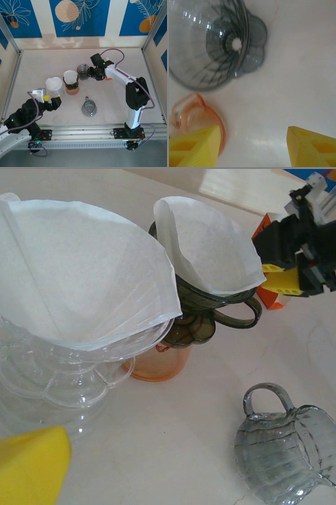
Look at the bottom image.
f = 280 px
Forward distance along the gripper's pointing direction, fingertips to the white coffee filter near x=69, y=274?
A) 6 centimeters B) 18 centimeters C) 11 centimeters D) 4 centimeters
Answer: C
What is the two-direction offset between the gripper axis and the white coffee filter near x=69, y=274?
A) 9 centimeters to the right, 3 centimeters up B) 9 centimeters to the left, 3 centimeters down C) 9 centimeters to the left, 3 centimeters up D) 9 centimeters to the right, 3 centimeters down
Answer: C
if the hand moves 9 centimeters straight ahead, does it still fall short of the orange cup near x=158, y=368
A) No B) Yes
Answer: B
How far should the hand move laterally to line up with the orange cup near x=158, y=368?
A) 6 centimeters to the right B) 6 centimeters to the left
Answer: B
